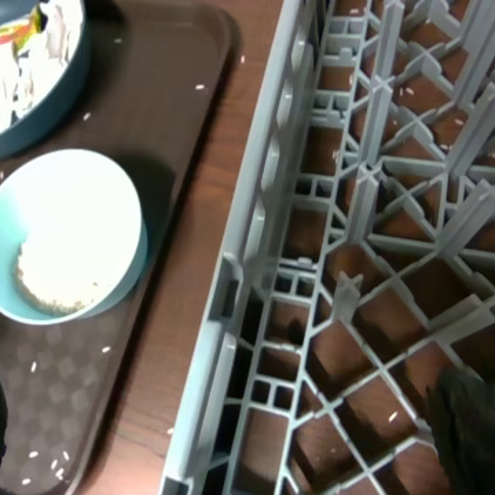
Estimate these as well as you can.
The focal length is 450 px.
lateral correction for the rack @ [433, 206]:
Right.
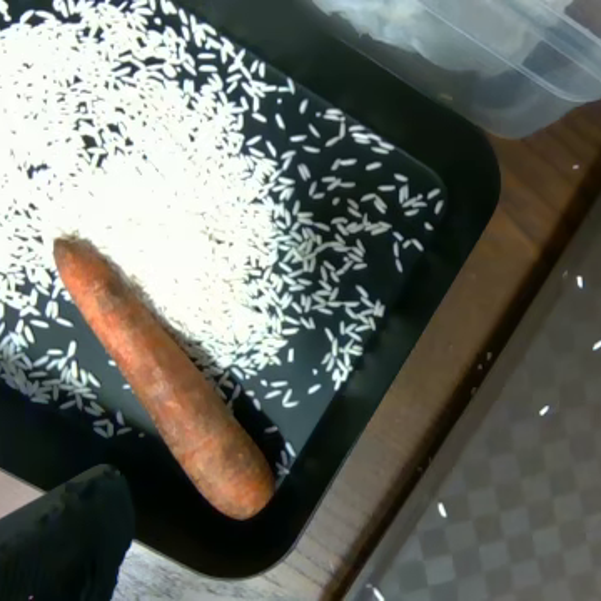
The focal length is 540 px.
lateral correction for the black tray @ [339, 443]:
Left.
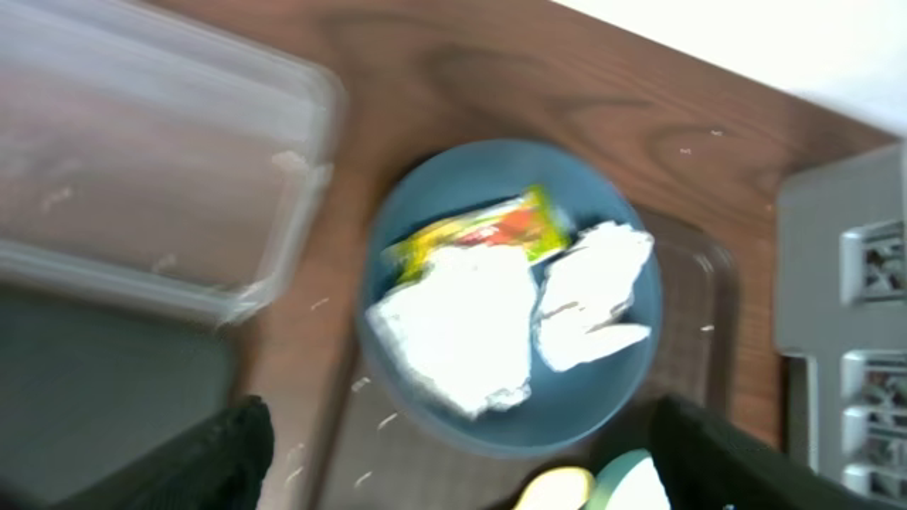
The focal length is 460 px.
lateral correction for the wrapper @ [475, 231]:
Right.
